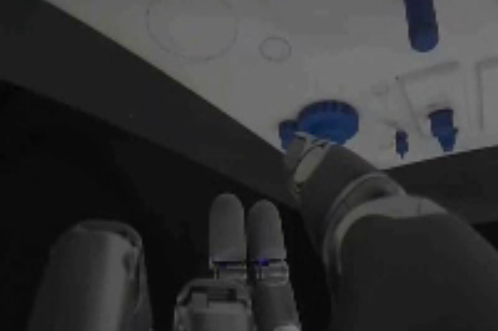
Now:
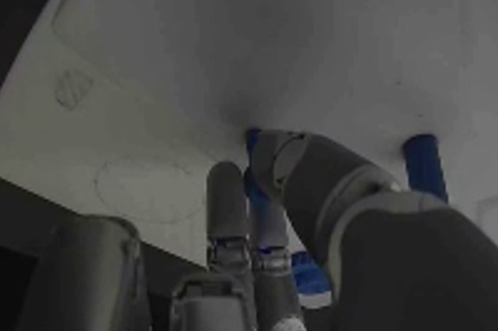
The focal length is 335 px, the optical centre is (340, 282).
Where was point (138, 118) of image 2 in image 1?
out of view
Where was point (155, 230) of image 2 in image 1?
[193, 66]
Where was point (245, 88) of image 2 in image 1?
out of view
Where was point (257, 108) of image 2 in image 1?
out of view
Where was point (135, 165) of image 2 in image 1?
out of view
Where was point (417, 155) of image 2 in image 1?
out of view
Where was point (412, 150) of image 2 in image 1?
out of view
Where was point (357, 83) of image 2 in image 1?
out of view
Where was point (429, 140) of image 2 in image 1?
out of view
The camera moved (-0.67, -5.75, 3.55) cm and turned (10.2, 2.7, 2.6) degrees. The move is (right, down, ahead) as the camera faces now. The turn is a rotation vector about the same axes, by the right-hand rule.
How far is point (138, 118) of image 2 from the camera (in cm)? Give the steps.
Same point in image 1: out of view, so can't triangulate
Depth by eye ≈ 11.8 cm
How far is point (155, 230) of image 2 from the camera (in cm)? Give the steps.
Same point in image 1: (193, 66)
Lens distortion: too large to triangulate
Depth by eye ≈ 20.1 cm
